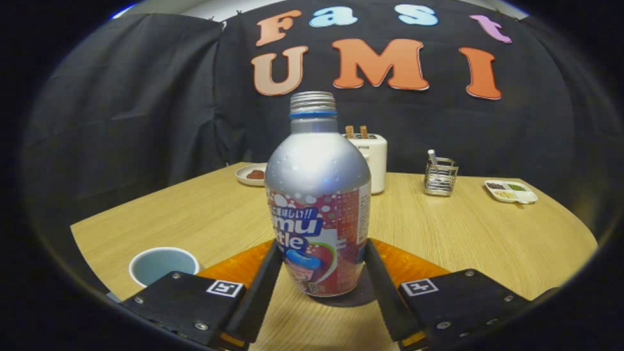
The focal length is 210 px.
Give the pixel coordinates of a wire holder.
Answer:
(440, 176)

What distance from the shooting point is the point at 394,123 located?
2.287 feet

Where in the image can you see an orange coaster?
[349, 295]

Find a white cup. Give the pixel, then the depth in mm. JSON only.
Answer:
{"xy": [163, 264], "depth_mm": 161}

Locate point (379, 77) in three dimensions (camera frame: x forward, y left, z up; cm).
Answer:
(65.1, -24.3, 40.7)

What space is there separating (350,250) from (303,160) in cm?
6.9

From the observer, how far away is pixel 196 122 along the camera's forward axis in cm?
70.3

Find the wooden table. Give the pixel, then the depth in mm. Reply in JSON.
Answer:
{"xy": [477, 239], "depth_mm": 284}

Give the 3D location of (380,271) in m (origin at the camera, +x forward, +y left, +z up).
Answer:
(0.100, -0.038, -0.061)

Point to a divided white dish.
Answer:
[510, 191]

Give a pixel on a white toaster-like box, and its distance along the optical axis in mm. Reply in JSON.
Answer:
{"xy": [372, 158], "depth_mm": 491}

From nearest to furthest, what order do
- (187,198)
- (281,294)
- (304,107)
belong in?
(304,107) → (281,294) → (187,198)

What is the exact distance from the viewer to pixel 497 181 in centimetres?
50.7

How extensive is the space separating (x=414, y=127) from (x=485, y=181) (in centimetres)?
34.3

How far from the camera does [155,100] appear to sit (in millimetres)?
546

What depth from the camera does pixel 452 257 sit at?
264mm

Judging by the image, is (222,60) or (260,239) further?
(222,60)

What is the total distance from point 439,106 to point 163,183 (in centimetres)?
107.5

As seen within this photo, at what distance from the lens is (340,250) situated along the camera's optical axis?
0.382ft

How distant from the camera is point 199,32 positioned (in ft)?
1.865

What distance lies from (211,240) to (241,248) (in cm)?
6.2

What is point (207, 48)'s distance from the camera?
62.8 cm

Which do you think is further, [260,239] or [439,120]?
[439,120]
